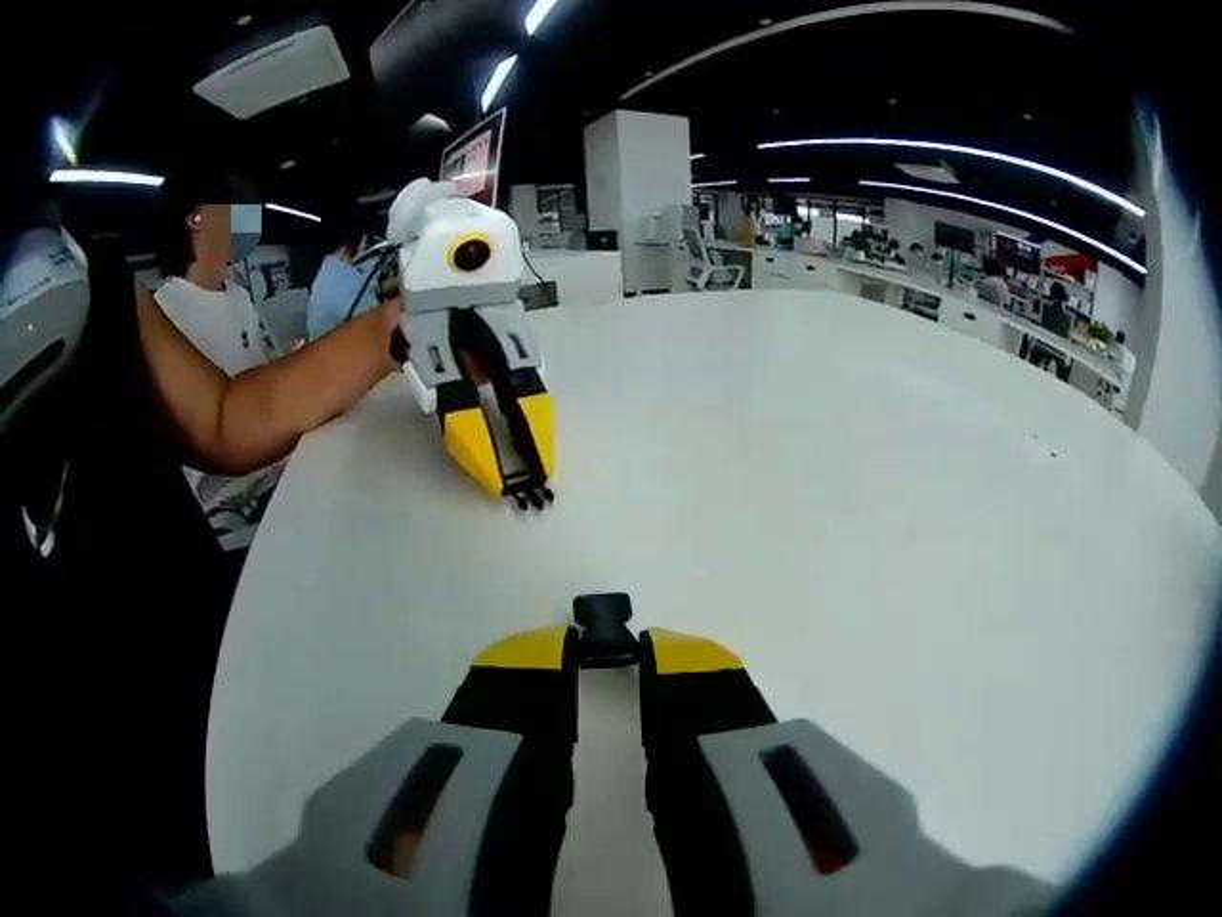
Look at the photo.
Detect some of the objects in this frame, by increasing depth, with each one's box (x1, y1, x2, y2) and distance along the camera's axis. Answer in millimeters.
- computer monitor: [439, 109, 506, 206]; 669 mm
- office chair: [684, 229, 745, 292]; 3088 mm
- white pillar: [584, 111, 691, 294]; 3869 mm

